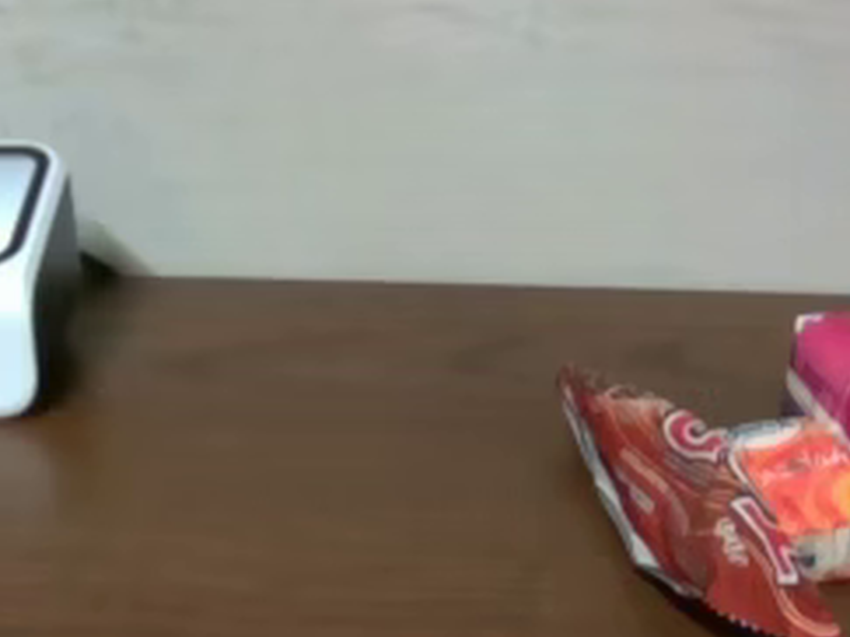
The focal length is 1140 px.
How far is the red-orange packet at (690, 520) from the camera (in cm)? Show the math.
Actual size: about 4.7 cm
Edge pixels: (631, 555), (745, 488)
Size in pixels = sqrt((745 - 631)^2 + (555 - 488)^2) = 132 px
Distance = focal length * actual size / size in pixels = 1140 * 4.7 / 132 = 40.6 cm
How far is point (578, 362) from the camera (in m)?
0.537
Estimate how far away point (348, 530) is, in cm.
42.4
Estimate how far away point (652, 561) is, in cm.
39.0
